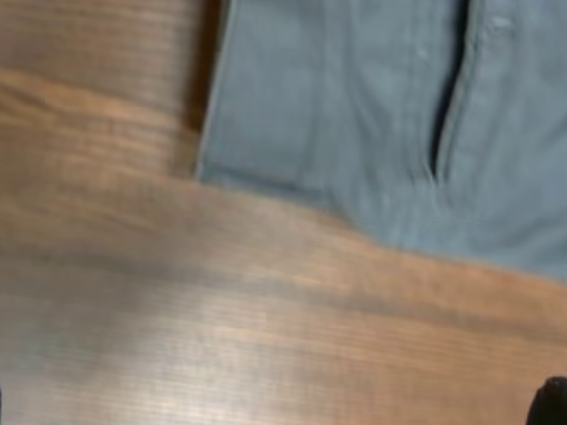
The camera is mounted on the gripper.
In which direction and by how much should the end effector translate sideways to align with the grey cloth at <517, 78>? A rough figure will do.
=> About 12 centimeters to the right, I think.
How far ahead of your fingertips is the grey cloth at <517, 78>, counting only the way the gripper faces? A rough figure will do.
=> Estimated 20 centimeters.
